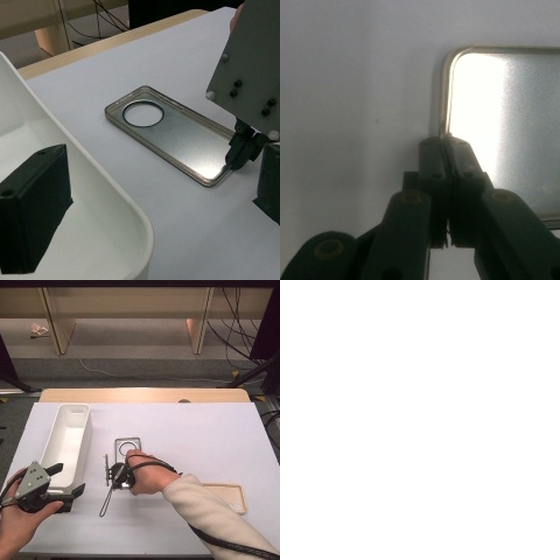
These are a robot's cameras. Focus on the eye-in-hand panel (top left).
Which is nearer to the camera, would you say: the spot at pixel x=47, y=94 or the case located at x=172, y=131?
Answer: case located at x=172, y=131
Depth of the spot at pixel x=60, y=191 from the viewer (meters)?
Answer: 0.089
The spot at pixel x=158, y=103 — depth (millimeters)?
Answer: 347
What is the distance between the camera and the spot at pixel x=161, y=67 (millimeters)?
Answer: 423
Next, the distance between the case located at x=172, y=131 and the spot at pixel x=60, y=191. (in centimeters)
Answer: 22.8
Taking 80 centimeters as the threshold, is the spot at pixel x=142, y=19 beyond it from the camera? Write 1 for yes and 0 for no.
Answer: 1
